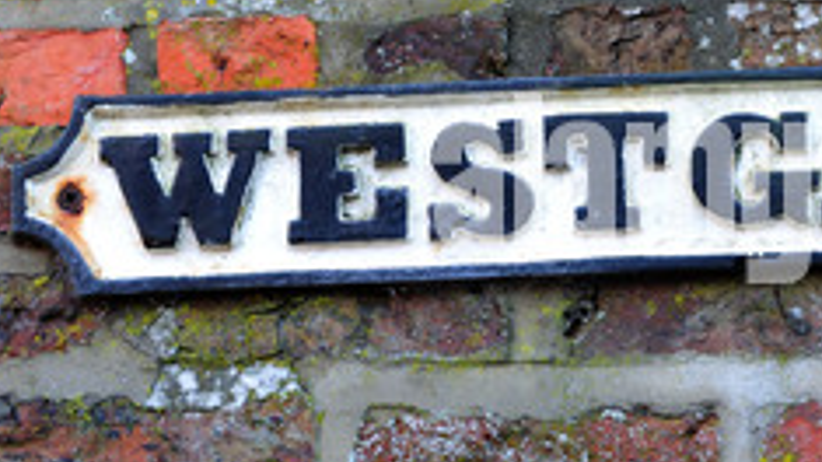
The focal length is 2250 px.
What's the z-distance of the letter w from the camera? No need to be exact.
Approx. 5 feet
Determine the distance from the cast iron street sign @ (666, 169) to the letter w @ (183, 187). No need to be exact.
Approx. 1 foot
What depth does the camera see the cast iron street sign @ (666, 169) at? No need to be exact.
Approx. 5 feet
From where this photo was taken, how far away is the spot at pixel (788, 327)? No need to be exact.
Approx. 5 feet
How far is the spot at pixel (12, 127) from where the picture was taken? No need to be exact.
Approx. 5 feet
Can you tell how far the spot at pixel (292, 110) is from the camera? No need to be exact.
Approx. 5 feet
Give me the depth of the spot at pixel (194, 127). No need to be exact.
Approx. 5 feet
